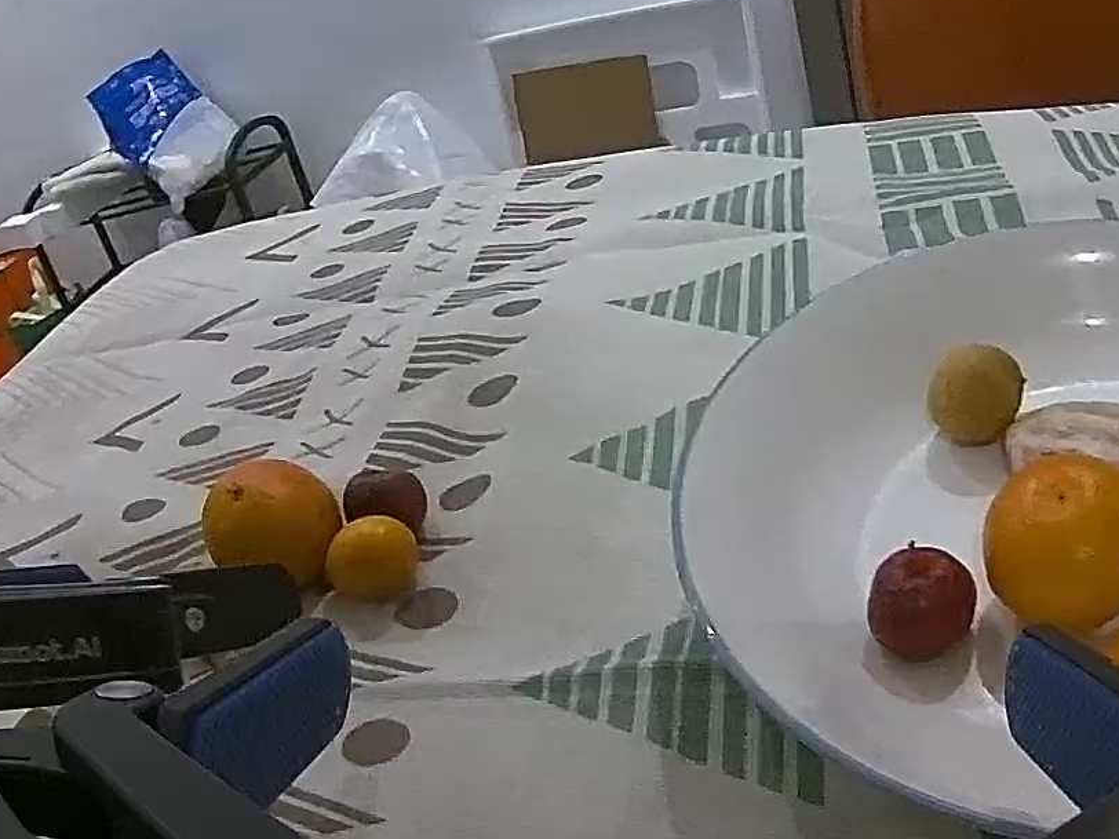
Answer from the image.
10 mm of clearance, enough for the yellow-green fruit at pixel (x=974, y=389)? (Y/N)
N

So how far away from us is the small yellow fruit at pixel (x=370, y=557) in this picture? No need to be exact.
274 mm

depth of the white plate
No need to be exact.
262 mm

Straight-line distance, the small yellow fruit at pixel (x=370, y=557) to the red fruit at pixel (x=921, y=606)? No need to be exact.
151 mm

